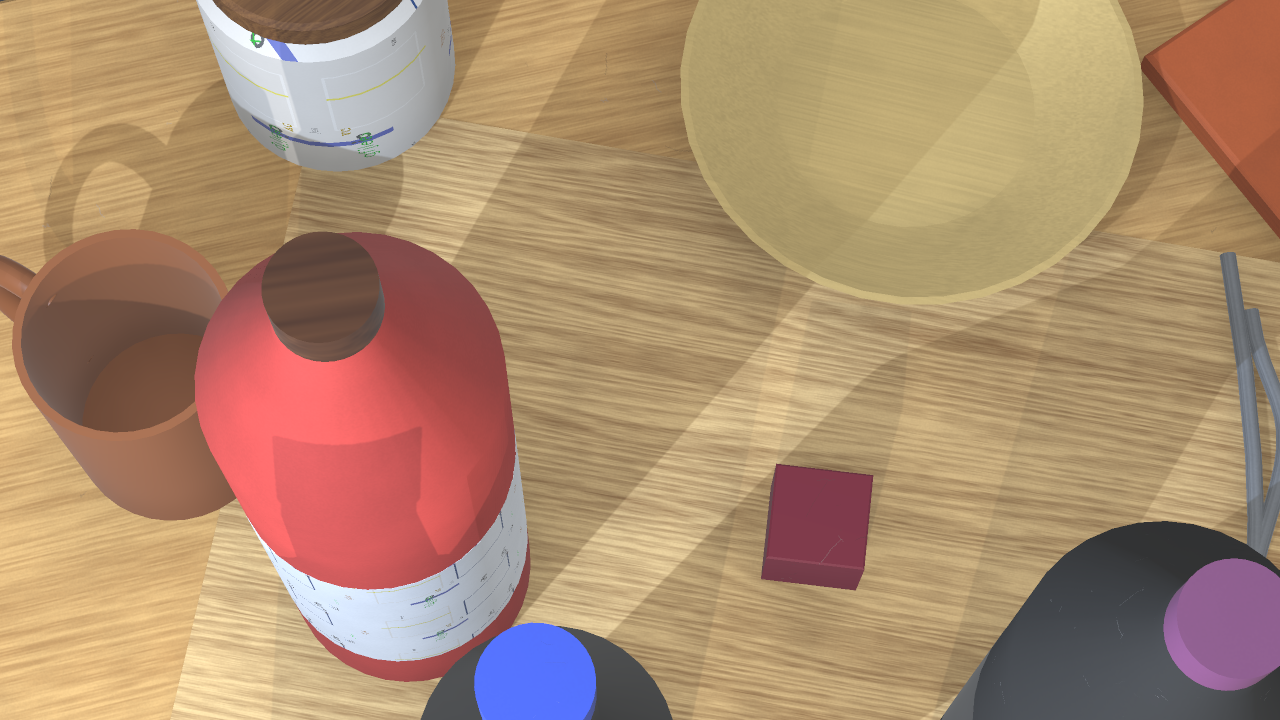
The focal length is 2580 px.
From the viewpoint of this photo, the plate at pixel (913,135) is 1000 mm away.
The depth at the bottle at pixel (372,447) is 694 mm.
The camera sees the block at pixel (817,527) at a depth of 920 mm.
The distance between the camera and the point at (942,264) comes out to 973 mm.
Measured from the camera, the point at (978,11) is 1016 mm away.
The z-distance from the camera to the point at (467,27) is 1016 mm.
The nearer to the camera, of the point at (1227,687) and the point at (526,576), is the point at (1227,687).
